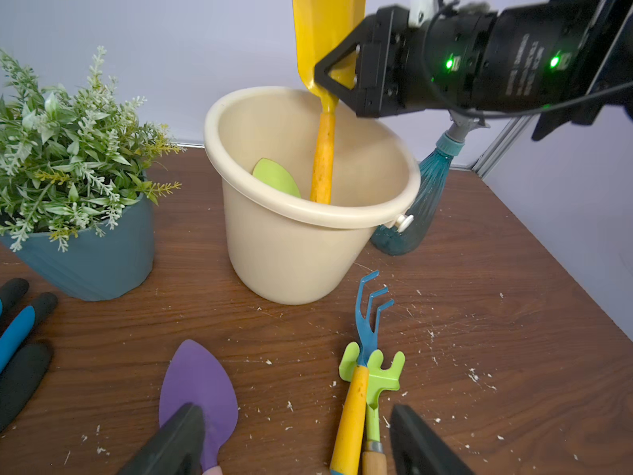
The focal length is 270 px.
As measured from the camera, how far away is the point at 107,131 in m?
0.20

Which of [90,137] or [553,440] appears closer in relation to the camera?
[90,137]

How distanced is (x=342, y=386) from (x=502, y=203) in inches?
24.91

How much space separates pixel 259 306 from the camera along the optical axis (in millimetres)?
335

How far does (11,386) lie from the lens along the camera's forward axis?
20.3 cm

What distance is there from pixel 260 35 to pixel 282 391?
52.5 cm

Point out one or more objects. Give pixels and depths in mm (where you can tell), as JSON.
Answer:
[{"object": "cream bucket", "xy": [283, 254], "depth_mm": 262}, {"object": "lime-green trowel", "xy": [274, 174], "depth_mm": 355}, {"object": "potted plant", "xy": [36, 143], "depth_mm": 169}, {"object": "teal spray bottle", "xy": [418, 197]}, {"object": "yellow trowel", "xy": [323, 156], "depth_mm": 309}, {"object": "purple trowel", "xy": [196, 382], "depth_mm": 253}]

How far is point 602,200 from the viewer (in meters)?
0.60

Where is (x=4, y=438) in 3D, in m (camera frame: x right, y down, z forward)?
(-0.264, 0.158, 0.189)

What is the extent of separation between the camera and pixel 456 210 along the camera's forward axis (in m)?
0.63

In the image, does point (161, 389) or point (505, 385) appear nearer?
point (161, 389)

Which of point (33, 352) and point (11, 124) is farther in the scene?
point (33, 352)

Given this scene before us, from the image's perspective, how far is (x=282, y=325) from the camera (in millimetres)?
328

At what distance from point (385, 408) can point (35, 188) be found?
0.38 m

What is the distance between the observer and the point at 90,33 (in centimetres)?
40.3

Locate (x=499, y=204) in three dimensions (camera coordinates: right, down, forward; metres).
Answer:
(0.442, -0.073, 0.703)

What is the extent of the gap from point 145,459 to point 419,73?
25.8 centimetres

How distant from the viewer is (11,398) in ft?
0.66
